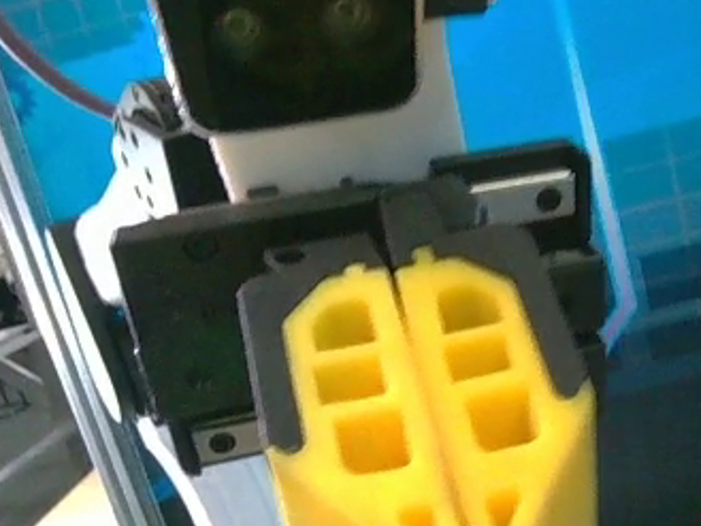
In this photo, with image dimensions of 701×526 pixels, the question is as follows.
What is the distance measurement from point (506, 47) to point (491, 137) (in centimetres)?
7.9

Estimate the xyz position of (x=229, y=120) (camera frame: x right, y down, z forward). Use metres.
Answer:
(-0.021, -0.026, 0.156)

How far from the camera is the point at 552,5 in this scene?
71.7 centimetres

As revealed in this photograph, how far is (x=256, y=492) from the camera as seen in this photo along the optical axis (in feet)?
1.660

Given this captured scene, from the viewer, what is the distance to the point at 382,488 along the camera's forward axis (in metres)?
0.118

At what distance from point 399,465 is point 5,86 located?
780 mm

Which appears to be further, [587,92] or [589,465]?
[587,92]

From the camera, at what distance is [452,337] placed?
0.444 ft

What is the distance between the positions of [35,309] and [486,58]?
1.573 feet

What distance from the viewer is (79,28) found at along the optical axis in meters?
0.796

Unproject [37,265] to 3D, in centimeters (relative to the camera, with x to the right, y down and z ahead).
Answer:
(-28.8, 0.3, 81.7)

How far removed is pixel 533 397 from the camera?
0.126m

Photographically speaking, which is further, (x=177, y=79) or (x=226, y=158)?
(x=226, y=158)

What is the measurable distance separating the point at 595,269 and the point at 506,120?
0.583 meters

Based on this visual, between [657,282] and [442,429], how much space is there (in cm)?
68.2

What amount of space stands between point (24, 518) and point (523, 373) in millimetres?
3577

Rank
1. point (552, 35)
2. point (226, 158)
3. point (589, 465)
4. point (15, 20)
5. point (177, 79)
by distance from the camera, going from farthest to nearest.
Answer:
point (15, 20)
point (552, 35)
point (226, 158)
point (177, 79)
point (589, 465)

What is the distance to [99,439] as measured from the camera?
0.837 m

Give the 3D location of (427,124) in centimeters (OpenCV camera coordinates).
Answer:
(1.7, -2.9, 17.6)

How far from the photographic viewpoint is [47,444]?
3.907 metres

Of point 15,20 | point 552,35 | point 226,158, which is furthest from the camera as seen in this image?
point 15,20

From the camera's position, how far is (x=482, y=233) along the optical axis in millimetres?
153

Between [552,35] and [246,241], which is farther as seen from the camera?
[552,35]
